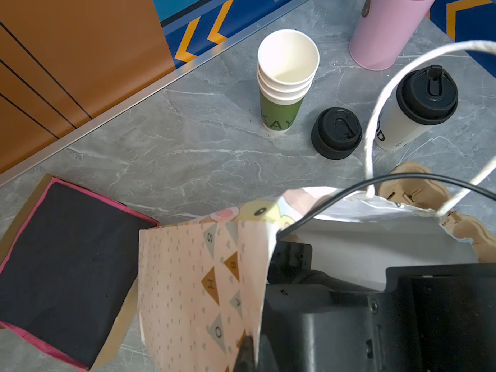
Query: To pick up the cup located at (x=286, y=53), how wide is it across?
Result: 7.8 centimeters
